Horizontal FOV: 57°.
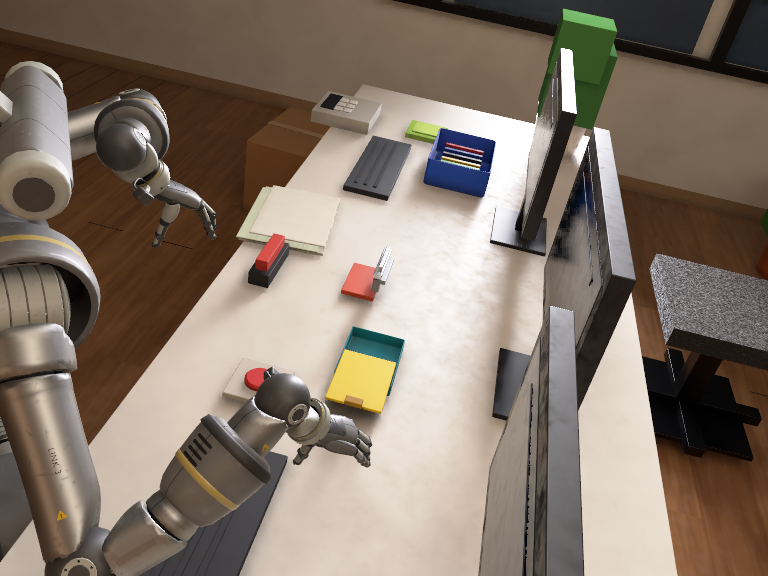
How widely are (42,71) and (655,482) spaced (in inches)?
50.37

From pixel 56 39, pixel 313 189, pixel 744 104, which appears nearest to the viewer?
pixel 313 189

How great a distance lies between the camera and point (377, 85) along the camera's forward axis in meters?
4.30

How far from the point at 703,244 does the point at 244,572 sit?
352.2cm

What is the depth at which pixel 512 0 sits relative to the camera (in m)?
3.89

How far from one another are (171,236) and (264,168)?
520 millimetres

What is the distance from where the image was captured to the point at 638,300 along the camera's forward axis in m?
3.31

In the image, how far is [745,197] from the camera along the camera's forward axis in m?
4.22

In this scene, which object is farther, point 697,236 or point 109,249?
point 697,236

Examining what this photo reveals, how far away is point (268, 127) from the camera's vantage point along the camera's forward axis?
10.977 ft

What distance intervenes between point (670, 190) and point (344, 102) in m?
2.53

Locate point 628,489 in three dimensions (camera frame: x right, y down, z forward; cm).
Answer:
(45.9, 37.9, 132.9)

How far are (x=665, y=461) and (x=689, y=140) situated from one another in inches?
91.97

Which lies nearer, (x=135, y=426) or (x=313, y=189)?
(x=135, y=426)

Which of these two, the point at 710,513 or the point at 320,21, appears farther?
the point at 320,21

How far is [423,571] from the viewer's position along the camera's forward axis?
111.6 cm

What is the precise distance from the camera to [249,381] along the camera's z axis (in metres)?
1.36

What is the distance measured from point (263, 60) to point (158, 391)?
3440mm

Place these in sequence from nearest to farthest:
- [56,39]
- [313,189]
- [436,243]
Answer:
[436,243] < [313,189] < [56,39]

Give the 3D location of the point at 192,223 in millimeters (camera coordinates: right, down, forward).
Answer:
(-873, -294, 3222)

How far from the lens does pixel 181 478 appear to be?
865mm

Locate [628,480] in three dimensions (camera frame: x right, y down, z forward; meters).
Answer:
(0.466, 0.367, 1.348)

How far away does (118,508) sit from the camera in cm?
111.8
